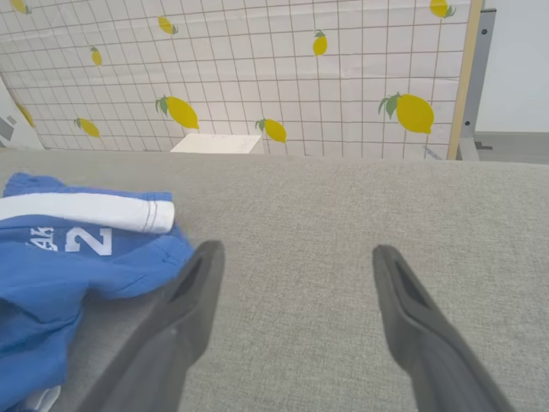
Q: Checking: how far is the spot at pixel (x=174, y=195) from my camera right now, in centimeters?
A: Around 37.1 cm.
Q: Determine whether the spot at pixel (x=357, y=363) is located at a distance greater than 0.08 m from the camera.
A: yes
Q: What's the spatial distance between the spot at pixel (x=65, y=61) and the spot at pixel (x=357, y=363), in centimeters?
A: ~113.0 cm
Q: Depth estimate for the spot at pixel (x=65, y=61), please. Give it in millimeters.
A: About 1030 mm.
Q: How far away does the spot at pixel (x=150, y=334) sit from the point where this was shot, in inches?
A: It's 3.0 in away.
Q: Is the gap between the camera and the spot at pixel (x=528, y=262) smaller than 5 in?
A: no
